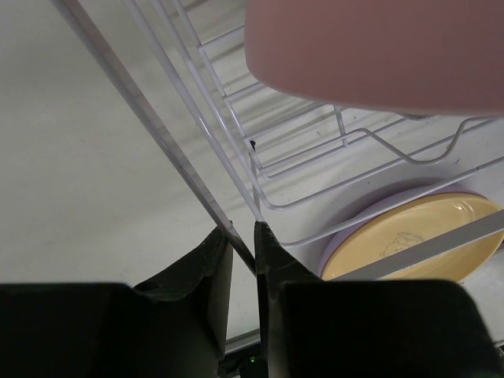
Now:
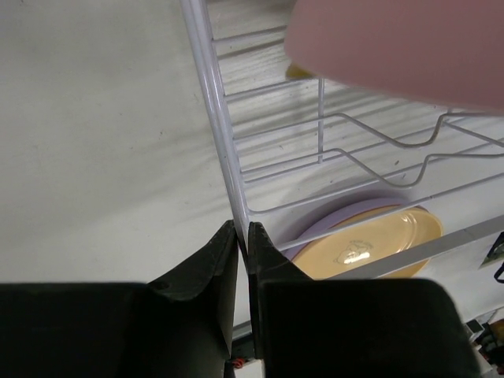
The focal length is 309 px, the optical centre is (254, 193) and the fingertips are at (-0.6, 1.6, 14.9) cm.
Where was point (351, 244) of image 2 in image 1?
[399, 236]
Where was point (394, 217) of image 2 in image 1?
[446, 206]
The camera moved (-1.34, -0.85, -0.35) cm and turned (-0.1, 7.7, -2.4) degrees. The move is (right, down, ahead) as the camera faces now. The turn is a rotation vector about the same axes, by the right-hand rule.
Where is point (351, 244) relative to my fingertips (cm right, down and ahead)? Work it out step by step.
Same point in image 1: (399, 236)
Lens distortion: too large to triangulate
Depth ≈ 35.3 cm
Right of the camera = (x - centre x) * depth / focal length = (351 - 254) * 35.3 / 309 = 11.1 cm
Down from the camera = (y - centre y) * depth / focal length = (244 - 193) * 35.3 / 309 = 5.8 cm
From the fingertips = (right, down, depth) - fingertips = (11.1, 5.8, 35.3) - (-0.6, 1.6, 14.9) = (11.7, 4.2, 20.4) cm
Between the fingers? no
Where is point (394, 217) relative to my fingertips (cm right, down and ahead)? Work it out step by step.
Same point in image 1: (446, 206)
Lens distortion: too large to triangulate
Depth ≈ 33.7 cm
Right of the camera ≈ 15.4 cm
Down from the camera ≈ 2.7 cm
From the fingertips = (right, down, depth) - fingertips = (15.4, 2.7, 33.7) - (-0.6, 1.6, 14.9) = (16.0, 1.1, 18.8) cm
Between the fingers? no
